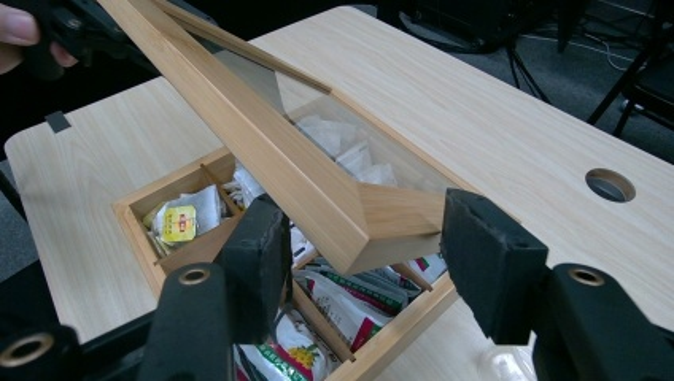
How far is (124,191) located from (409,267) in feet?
1.086

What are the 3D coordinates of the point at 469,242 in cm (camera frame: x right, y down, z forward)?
(3.2, 1.3, 8.3)

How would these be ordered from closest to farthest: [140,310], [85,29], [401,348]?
[85,29], [401,348], [140,310]

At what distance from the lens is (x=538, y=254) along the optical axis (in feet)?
0.224

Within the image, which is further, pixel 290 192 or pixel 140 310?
pixel 140 310

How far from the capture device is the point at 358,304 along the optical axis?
23.4 centimetres

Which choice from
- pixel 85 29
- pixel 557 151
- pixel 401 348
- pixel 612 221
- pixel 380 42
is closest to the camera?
pixel 85 29

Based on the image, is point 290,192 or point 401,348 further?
point 401,348

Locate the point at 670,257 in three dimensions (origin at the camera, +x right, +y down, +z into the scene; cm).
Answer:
(31.9, 6.5, 32.8)

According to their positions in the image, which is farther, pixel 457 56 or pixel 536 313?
pixel 457 56

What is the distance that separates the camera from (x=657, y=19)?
5.490 feet

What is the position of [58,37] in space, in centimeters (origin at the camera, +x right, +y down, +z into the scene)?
(-16.5, -9.1, 20.4)

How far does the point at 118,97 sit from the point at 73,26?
35.6 cm

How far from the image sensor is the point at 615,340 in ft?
0.165

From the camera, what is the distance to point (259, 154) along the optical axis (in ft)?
0.306

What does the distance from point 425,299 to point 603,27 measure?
229.6 cm

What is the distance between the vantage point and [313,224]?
0.084m

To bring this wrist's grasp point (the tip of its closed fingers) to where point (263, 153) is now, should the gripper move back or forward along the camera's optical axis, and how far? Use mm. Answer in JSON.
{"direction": "back", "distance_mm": 20}

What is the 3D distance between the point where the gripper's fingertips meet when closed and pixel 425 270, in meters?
0.159

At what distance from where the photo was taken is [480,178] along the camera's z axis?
1.290ft

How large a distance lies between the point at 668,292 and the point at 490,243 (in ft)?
1.180

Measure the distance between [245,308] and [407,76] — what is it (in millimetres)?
505

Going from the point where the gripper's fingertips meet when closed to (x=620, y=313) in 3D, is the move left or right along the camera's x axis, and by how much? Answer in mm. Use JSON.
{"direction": "right", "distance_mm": 37}

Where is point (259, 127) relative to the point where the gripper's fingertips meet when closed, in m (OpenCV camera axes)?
(-0.030, -0.024, -0.018)

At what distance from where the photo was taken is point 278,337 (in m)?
0.229

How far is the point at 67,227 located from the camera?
0.362 metres

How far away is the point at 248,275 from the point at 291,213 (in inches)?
0.86
